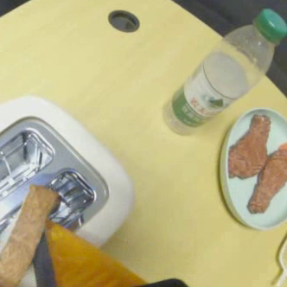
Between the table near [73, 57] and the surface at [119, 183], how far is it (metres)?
In the real scene, the surface at [119, 183] and the table near [73, 57] are separated by 0.292 m, point to point.
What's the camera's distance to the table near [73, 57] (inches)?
The table near [73, 57] is at a depth of 15.8 in.
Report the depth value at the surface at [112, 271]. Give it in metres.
The surface at [112, 271] lies at roughly 0.101 m from the camera.
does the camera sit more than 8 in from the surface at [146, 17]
Yes
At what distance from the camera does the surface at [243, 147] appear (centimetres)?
The camera is separated from the surface at [243, 147] by 41.6 cm.
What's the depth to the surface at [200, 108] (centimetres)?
From where the picture was taken, the surface at [200, 108] is about 33.6 cm away.
